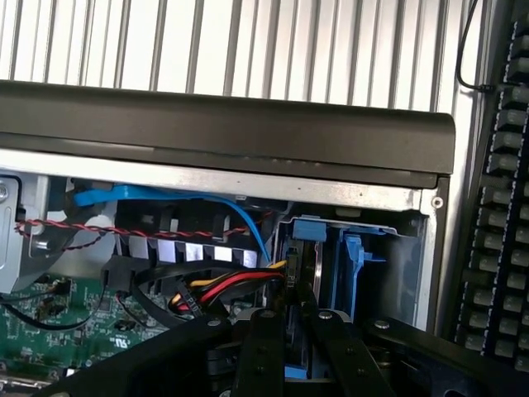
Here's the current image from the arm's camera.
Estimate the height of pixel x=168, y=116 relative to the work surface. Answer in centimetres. 17.6 cm
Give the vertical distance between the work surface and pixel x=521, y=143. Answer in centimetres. 3.8 cm
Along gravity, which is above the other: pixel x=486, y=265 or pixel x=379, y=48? pixel x=486, y=265
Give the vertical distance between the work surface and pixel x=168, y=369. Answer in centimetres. 24.3 cm
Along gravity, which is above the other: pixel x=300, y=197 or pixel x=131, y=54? pixel x=300, y=197
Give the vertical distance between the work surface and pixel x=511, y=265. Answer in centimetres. 3.3 cm
